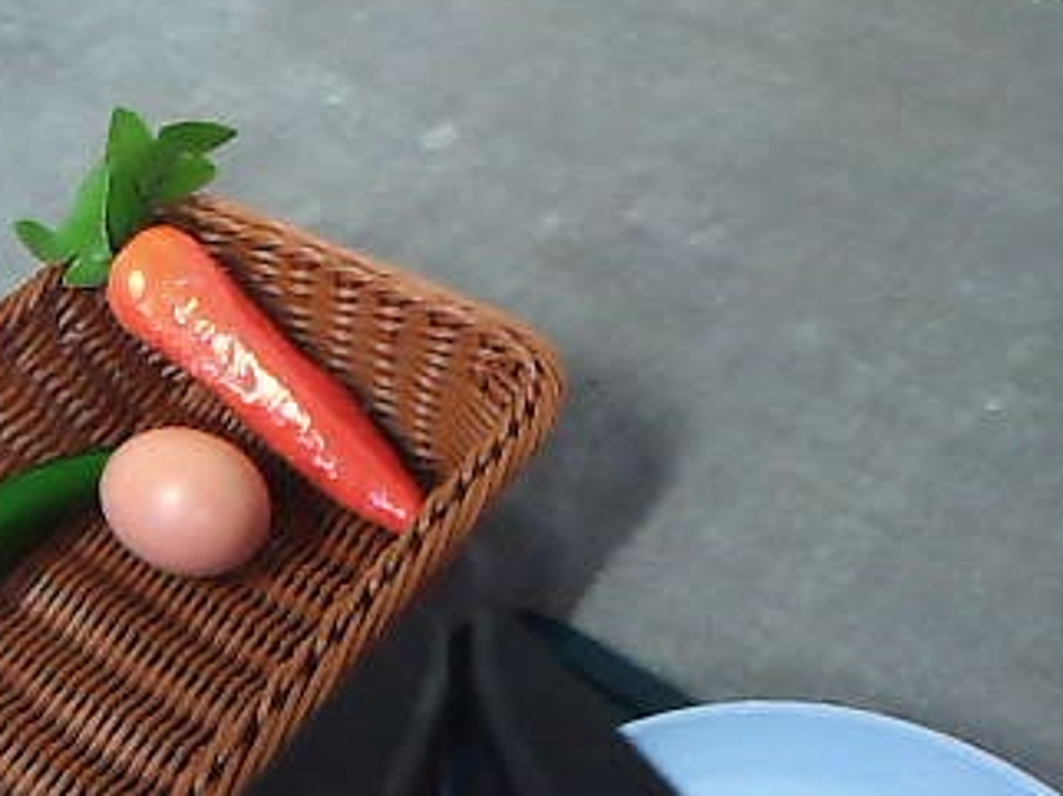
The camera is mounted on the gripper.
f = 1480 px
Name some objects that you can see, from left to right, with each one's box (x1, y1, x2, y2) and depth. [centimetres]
- red carrot: [17, 109, 423, 532]; 48.0 cm
- brown egg: [99, 426, 271, 578]; 44.0 cm
- orange object: [106, 225, 423, 532]; 47.9 cm

